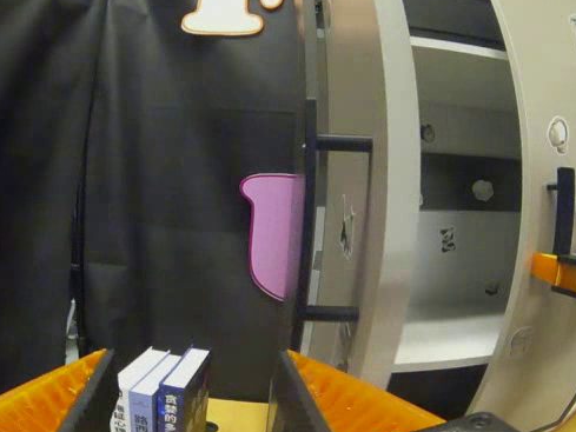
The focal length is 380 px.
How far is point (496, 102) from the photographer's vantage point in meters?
0.631

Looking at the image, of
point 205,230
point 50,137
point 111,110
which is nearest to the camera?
point 50,137

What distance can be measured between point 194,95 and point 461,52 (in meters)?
0.495

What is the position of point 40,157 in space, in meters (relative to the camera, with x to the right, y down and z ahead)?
(-0.386, -0.103, 0.494)

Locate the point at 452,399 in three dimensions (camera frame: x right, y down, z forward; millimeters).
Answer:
(343, 400, 603)

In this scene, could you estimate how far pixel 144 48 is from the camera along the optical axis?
653 mm

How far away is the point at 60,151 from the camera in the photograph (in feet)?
1.732

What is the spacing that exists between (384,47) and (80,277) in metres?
0.663

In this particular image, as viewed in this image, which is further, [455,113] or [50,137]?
[455,113]

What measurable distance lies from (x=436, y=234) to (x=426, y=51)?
1.254ft

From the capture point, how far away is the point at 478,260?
691mm

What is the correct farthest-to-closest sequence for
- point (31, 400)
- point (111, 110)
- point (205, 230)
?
point (205, 230) > point (111, 110) > point (31, 400)

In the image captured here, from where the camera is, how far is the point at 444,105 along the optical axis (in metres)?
0.685

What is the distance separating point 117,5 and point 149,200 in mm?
480

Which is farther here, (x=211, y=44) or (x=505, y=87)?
(x=211, y=44)

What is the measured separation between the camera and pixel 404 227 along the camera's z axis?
0.528 ft

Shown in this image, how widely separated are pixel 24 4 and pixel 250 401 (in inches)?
38.84

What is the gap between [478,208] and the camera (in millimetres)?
686

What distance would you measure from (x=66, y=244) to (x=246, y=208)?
34.5 centimetres

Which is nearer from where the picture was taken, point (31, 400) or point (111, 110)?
point (31, 400)

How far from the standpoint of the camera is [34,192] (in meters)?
0.494

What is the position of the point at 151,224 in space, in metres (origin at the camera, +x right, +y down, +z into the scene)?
(-0.262, 0.020, 0.692)

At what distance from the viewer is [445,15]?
0.585 meters
